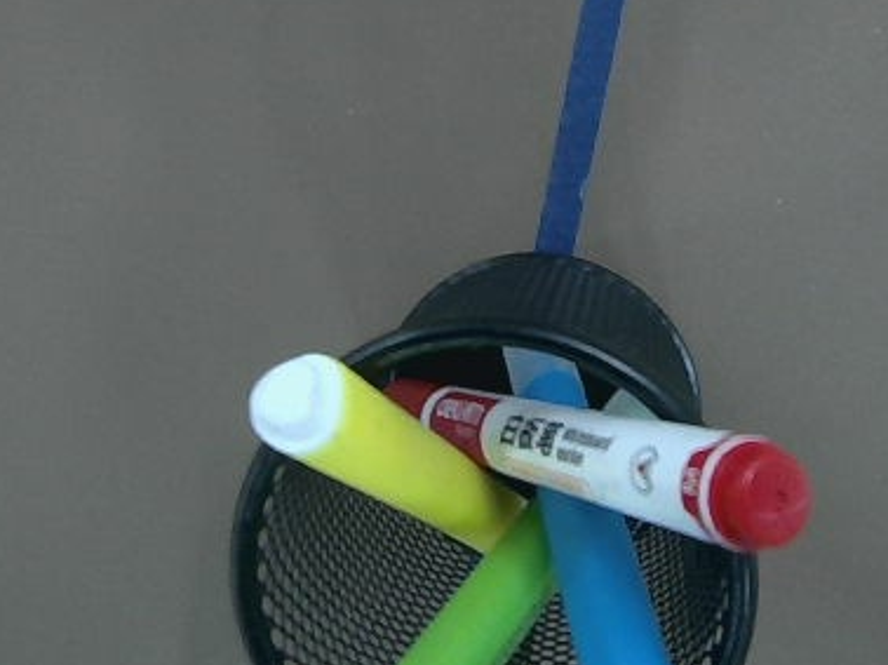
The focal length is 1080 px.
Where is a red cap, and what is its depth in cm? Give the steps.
Position in the image: (759, 487)
Edge pixels: (761, 440), (761, 548)
Size in the image = 548 − 440 = 108 px
True size ≈ 1.4 cm
Depth = focal length × true size ÷ size in the image = 1080 × 1.4 ÷ 108 = 14.0 cm
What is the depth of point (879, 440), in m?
0.271
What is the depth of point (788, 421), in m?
0.273
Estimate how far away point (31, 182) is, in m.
0.285
